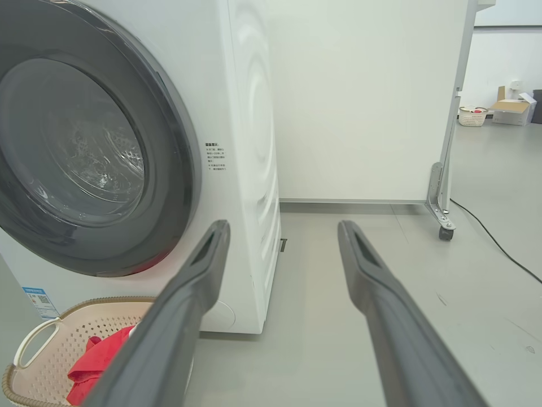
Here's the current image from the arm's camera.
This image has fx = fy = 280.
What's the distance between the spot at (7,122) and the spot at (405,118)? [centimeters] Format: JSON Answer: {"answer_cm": 110.1}
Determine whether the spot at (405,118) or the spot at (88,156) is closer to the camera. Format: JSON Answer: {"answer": "spot at (88,156)"}
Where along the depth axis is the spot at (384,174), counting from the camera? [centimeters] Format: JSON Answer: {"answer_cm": 109.8}
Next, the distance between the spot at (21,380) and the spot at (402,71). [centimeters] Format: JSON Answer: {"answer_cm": 126.6}
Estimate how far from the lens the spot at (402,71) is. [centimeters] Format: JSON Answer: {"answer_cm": 96.8}
